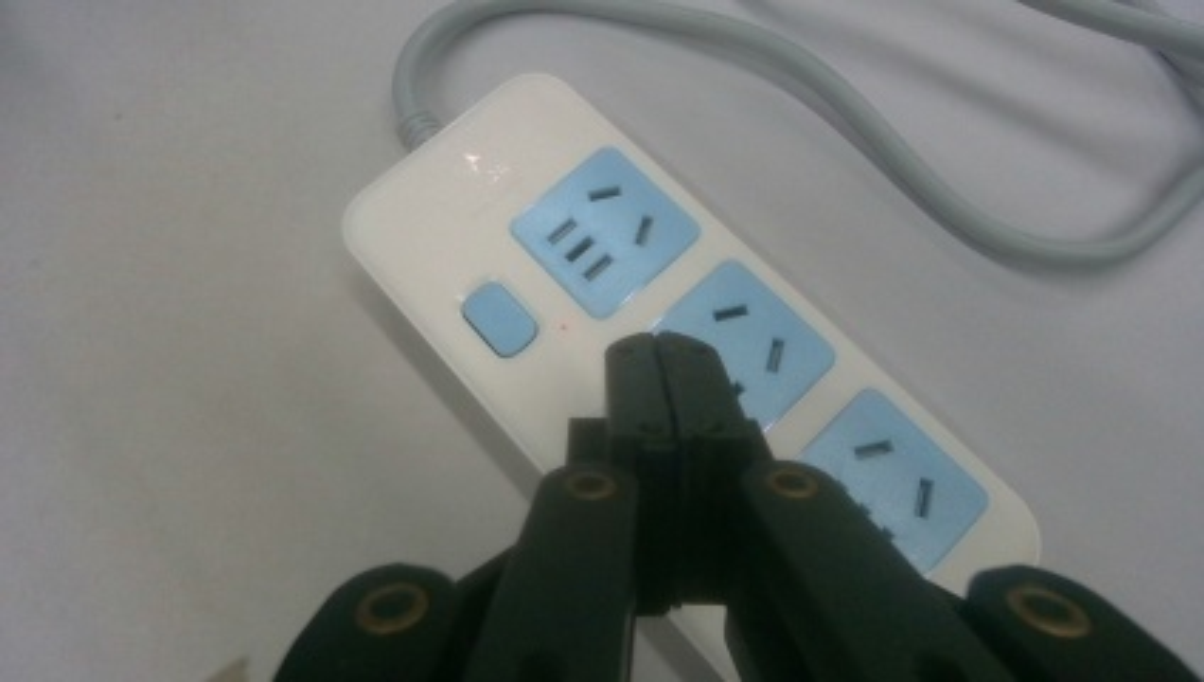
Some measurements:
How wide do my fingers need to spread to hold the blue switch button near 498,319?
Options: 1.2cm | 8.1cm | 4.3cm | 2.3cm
1.2cm
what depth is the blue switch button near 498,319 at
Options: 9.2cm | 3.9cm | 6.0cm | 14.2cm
14.2cm
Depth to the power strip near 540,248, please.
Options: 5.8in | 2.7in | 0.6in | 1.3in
5.8in
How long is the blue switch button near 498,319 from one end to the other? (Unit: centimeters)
1.8cm
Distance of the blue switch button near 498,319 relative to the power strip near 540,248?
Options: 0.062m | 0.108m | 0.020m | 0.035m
0.020m
